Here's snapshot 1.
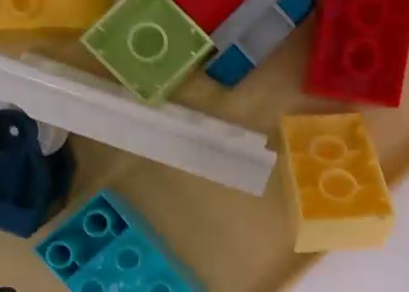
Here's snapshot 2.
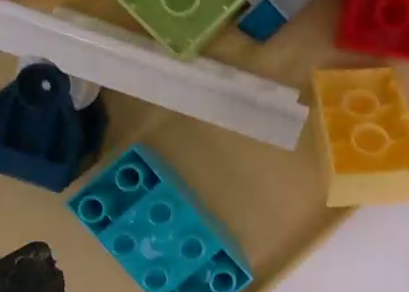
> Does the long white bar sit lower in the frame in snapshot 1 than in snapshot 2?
Yes
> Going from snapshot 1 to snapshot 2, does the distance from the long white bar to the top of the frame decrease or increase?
Decrease
